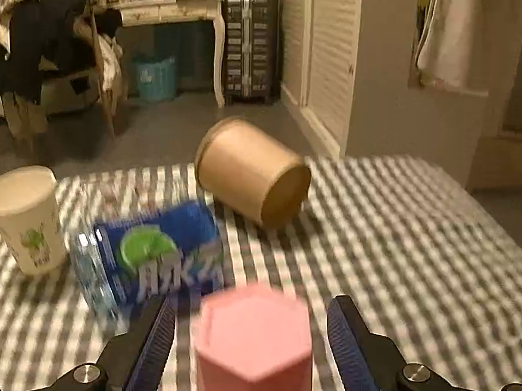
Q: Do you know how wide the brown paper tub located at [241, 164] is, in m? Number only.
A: 0.075
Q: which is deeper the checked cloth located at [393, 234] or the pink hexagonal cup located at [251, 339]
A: checked cloth
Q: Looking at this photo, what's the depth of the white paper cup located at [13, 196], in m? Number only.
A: 0.281
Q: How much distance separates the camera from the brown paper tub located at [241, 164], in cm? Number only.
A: 32.6
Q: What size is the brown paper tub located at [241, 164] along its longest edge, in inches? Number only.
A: 4.5
